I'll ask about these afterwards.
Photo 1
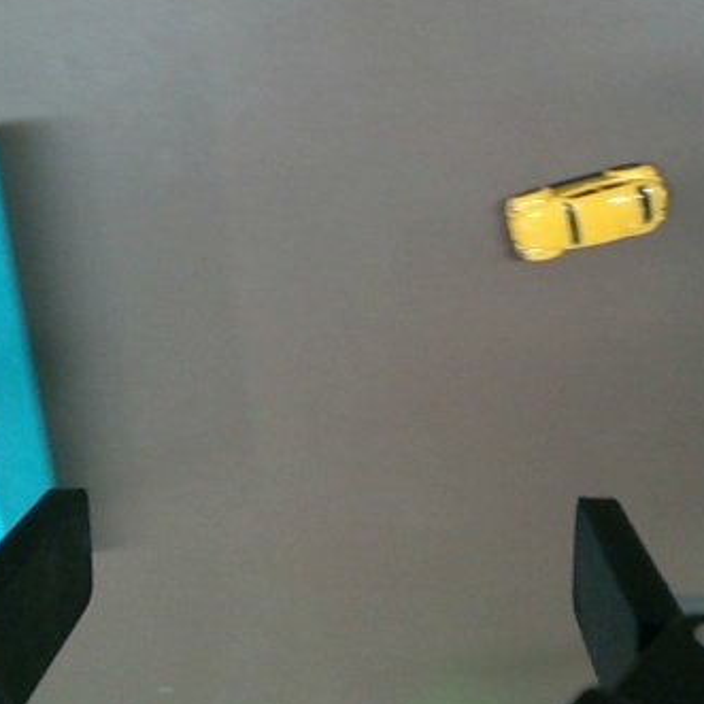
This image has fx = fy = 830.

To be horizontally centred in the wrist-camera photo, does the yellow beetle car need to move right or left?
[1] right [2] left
[2] left
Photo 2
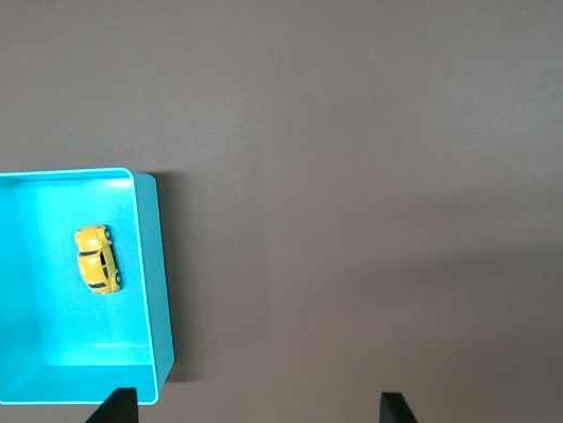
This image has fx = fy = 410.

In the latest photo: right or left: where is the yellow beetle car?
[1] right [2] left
[2] left
